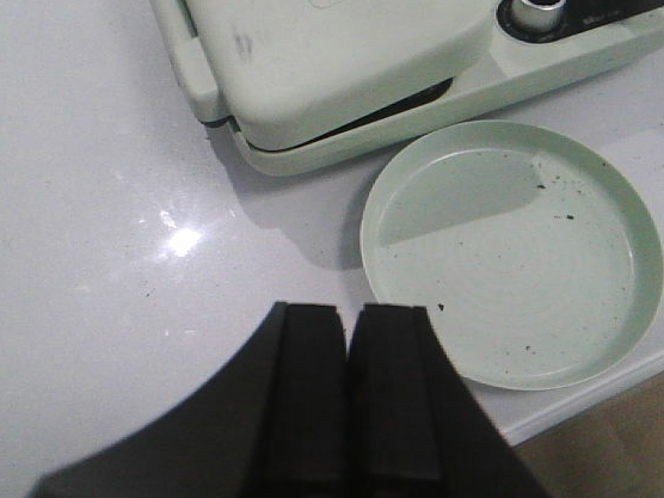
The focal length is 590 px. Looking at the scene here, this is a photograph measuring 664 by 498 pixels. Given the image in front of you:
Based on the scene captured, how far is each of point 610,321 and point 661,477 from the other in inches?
33.98

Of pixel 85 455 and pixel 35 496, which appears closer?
pixel 35 496

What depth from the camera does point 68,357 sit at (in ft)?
1.21

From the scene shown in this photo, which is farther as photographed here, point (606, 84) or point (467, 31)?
point (606, 84)

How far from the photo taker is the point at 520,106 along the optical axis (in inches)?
17.23

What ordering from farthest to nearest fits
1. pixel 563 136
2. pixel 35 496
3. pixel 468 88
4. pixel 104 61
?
pixel 104 61 > pixel 563 136 > pixel 468 88 > pixel 35 496

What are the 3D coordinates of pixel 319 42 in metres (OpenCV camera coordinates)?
(-0.007, -0.119, 0.333)

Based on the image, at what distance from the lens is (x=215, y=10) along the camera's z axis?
35.3 cm

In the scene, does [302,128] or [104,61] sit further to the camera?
[104,61]

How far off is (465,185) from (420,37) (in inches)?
4.70

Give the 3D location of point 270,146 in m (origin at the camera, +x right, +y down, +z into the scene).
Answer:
(-0.036, -0.061, 0.347)

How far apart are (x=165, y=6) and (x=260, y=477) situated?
0.38 metres

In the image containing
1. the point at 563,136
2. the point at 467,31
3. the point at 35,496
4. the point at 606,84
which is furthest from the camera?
the point at 606,84

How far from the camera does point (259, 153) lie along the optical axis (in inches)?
14.04

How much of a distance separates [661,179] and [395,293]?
20.9 centimetres

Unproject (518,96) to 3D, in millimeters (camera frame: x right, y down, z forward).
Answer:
(129, -106, 399)

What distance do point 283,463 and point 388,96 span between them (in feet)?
0.96

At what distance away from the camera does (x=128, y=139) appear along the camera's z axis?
44.0cm

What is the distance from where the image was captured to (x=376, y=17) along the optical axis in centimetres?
33.2

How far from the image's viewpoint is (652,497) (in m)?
1.03

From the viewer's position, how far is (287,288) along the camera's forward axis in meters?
0.39

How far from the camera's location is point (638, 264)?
37.4cm

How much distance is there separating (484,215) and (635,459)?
0.88 metres
